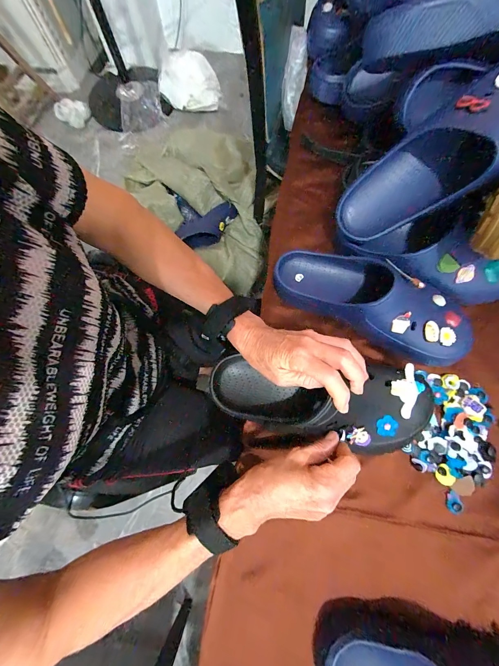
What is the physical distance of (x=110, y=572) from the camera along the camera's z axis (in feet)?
0.820

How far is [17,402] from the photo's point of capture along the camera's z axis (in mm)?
183

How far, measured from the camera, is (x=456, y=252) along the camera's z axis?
0.356m

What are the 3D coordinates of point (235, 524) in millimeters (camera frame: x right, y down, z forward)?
(-14, 188, 266)

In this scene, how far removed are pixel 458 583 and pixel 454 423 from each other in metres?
0.183

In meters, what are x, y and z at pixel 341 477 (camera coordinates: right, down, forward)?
(0.089, 0.139, 0.262)

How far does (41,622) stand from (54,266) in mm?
290

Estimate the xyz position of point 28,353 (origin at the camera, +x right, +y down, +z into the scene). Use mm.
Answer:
(-159, 14, 194)

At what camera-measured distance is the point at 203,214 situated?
1028 millimetres

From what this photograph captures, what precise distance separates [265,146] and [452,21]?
52.3cm

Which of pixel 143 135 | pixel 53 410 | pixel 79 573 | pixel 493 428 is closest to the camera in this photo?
pixel 53 410

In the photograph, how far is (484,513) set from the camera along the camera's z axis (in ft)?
1.117

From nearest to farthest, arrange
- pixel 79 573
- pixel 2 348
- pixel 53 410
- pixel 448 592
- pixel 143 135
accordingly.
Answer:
pixel 2 348
pixel 53 410
pixel 79 573
pixel 448 592
pixel 143 135

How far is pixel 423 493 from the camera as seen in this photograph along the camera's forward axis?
13.81 inches

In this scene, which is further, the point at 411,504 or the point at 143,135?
the point at 143,135

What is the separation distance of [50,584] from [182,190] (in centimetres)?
109.4

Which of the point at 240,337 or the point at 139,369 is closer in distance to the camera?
the point at 240,337

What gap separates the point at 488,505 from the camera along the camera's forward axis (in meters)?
0.344

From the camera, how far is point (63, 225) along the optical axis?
0.244m

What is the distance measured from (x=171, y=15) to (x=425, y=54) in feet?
5.686

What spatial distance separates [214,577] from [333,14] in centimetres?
94.8

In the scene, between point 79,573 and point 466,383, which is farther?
point 466,383

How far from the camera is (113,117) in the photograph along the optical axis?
1.420 m
